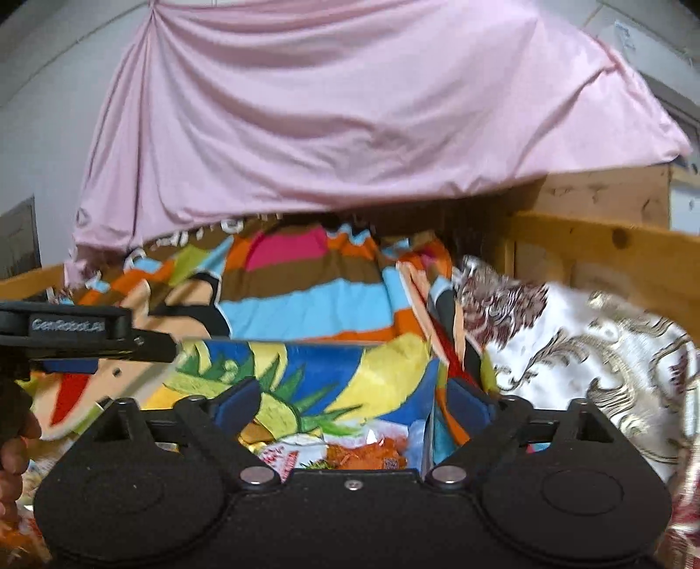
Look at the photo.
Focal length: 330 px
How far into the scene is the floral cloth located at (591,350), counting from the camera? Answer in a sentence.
It's 22.3 centimetres away.
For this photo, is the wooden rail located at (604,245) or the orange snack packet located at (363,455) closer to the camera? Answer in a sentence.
I'd say the orange snack packet.
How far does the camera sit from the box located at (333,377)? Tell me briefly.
Looks like 36.8 centimetres.
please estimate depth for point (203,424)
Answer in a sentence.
The depth is 7.2 centimetres.
